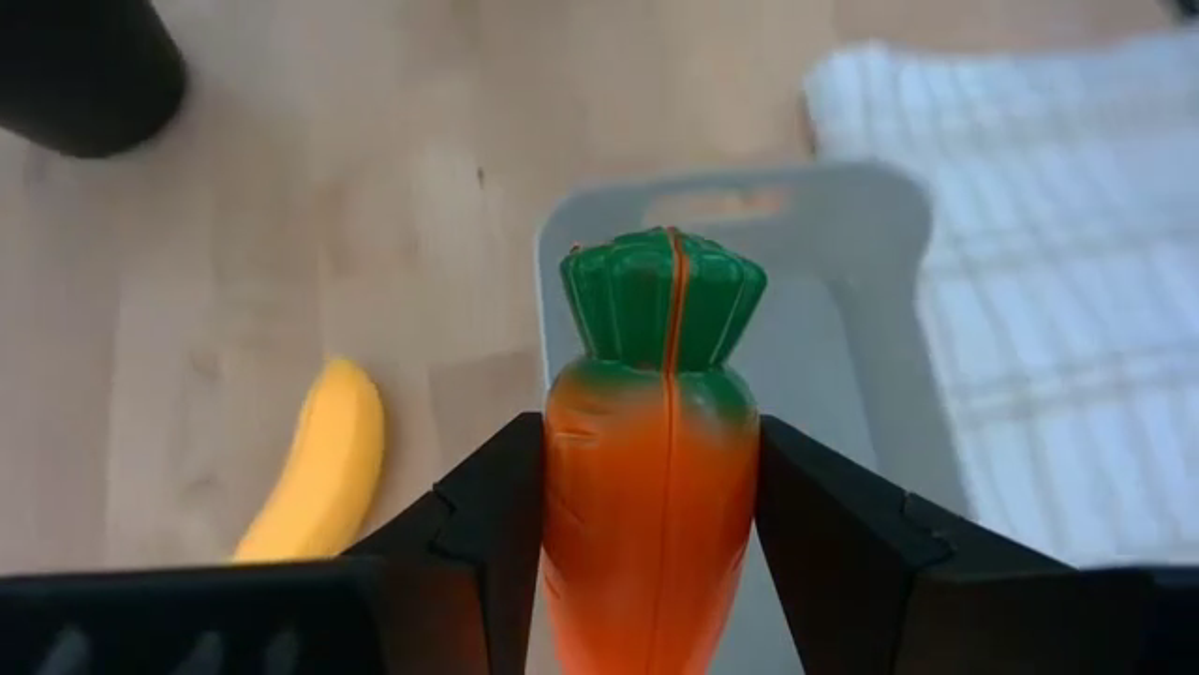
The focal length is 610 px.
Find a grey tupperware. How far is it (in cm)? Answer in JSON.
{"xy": [830, 357], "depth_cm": 26.2}
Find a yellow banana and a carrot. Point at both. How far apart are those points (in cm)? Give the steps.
Yellow banana: pixel (306, 525), depth ≈ 22.2 cm
Carrot: pixel (651, 413), depth ≈ 8.4 cm
Offset in the image plane ≈ 13.0 cm
Depth offset = 22.2 - 8.4 = 13.8 cm
Total distance = √(offset in the image plane² + depth offset²) = √(13.0² + 13.8²) = 19.0 cm
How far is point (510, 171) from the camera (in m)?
0.293
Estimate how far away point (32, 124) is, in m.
0.263
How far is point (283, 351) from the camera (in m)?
0.268
